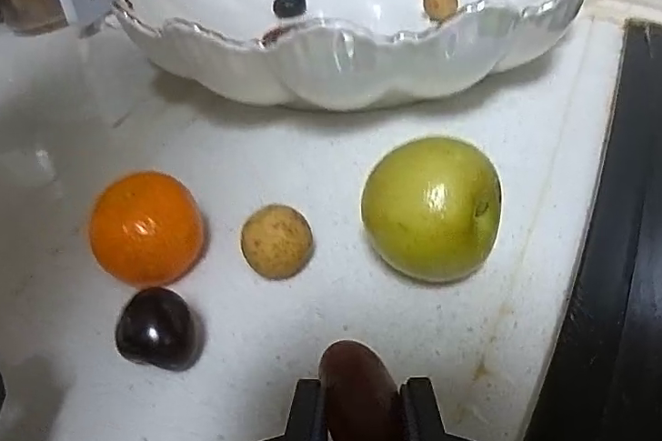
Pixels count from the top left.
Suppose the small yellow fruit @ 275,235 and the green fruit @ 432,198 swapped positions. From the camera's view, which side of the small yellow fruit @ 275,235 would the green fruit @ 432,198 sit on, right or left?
left
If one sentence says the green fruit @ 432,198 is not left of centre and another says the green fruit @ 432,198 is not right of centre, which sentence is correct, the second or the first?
the first
